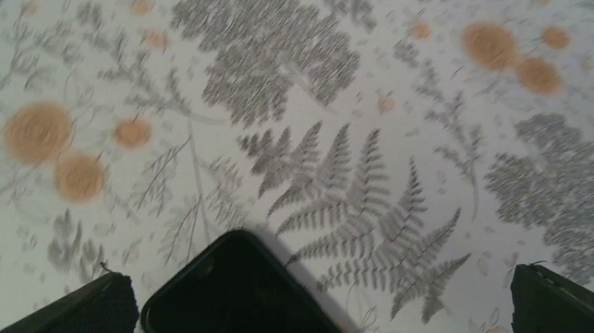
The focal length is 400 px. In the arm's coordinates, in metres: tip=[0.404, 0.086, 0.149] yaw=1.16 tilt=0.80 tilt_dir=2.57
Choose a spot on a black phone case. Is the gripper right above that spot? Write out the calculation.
Black phone case: pixel (236, 234)
Where the gripper would land: (292, 291)
Offset right in the image ≈ -0.032 m
Offset up in the image ≈ 0.032 m
Image right, in the arm's axes = (cos(yaw), sin(yaw)) = (cos(1.16), sin(1.16)) = (0.399, 0.917)
Image up, in the arm's axes = (-sin(yaw), cos(yaw)) = (-0.917, 0.399)
Move = offset right × image right + offset up × image up = -0.032 × (0.399, 0.917) + 0.032 × (-0.917, 0.399) = (-0.042, -0.017) m
New position = tip + move = (0.404, 0.086) + (-0.042, -0.017) = (0.362, 0.069) m
Distance to move = √((-0.042)² + (-0.017)²) = 0.045 m
Lined up (within 0.02 m)? 0.045 ≥ 0.02, so no
